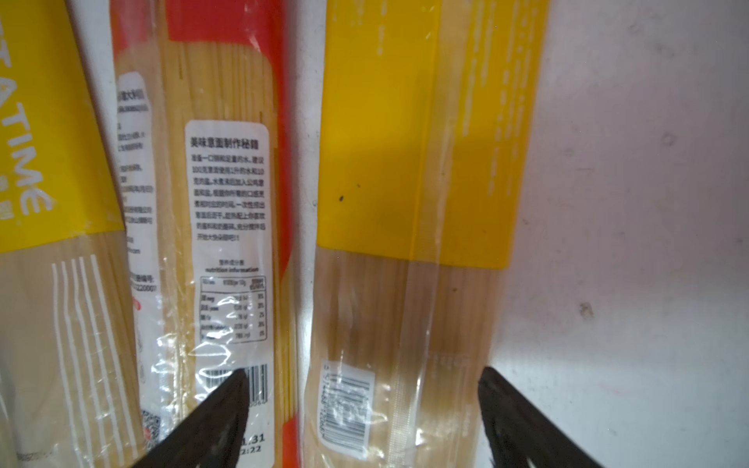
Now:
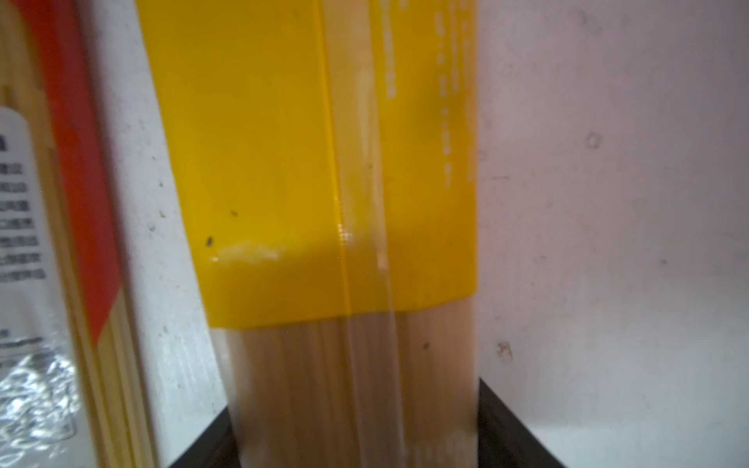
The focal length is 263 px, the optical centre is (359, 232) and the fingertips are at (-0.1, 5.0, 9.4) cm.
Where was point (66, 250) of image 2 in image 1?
[275, 213]
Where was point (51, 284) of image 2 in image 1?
[266, 234]
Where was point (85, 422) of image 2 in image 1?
[271, 332]
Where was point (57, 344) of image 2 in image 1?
[264, 274]
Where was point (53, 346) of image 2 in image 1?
[262, 275]
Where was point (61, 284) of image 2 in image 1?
[271, 235]
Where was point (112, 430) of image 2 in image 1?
[282, 342]
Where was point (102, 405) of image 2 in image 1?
[279, 323]
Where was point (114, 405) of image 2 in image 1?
[284, 325]
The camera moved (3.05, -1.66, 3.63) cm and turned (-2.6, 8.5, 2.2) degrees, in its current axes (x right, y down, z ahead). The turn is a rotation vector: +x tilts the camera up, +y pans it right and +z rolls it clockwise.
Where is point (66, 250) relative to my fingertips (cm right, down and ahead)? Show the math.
Same point in image 1: (275, 213)
Lens distortion: small
With the camera's turn undone = (275, 213) rotated by (2.6, -8.5, -2.2) degrees = (228, 204)
Shift in x = 228 - 66 = 162 px
Pixels from centre = 228 - 359 = -131 px
Depth = (focal length · move right - pixels from centre · move ahead) / shift = (263 · 3.05 - (-131) · 3.63) / 162 = (802.15 - (-475.53)) / 162 = 1277.68 / 162 = 7.9 cm
Right of the camera = (x - centre x) · depth / focal length = (66 - 359) · 7.9 / 263 = -8.8 cm
Down from the camera = (y - centre y) · depth / focal length = (250 - 232) · 7.9 / 263 = 0.5 cm
From the fingertips = (right, down, depth) - fingertips = (-8.8, 0.5, 7.9) - (-0.1, 5.0, 9.4) = (-8.7, -4.5, -1.5) cm
Between the fingers? no
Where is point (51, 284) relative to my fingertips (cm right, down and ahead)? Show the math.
Same point in image 1: (266, 234)
Lens distortion: small
With the camera's turn undone = (266, 234) rotated by (2.6, -8.5, -2.2) degrees = (219, 226)
Shift in x = 219 - 51 = 168 px
Pixels from centre = 219 - 359 = -140 px
Depth = (focal length · move right - pixels from centre · move ahead) / shift = (263 · 3.05 - (-140) · 3.63) / 168 = (802.15 - (-508.2)) / 168 = 1310.35 / 168 = 7.8 cm
Right of the camera ≈ -9.2 cm
Down from the camera ≈ 1.4 cm
From the fingertips = (right, down, depth) - fingertips = (-9.2, 1.4, 7.8) - (-0.1, 5.0, 9.4) = (-9.1, -3.6, -1.6) cm
Between the fingers? no
